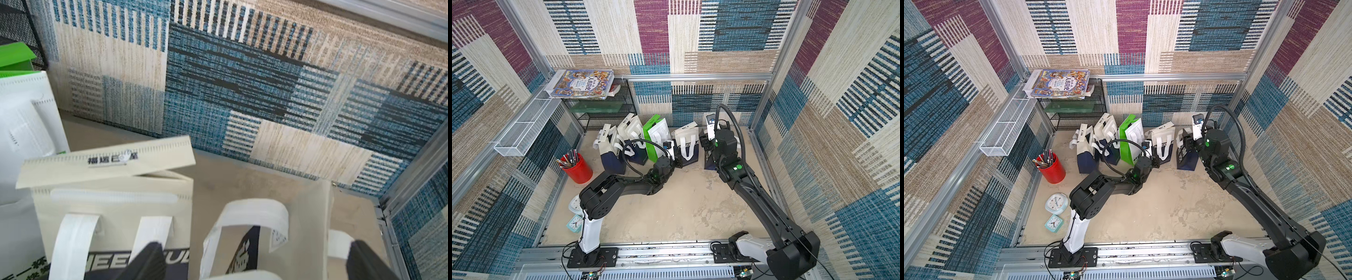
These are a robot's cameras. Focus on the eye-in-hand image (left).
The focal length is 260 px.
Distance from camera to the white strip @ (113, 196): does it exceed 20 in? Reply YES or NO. NO.
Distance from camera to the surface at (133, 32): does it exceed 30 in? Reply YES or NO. NO.
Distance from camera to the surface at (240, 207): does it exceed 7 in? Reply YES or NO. YES.
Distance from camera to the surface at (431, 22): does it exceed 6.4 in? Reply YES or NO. YES.
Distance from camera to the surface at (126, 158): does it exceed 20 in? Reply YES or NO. NO.
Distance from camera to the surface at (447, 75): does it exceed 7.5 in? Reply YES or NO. YES.
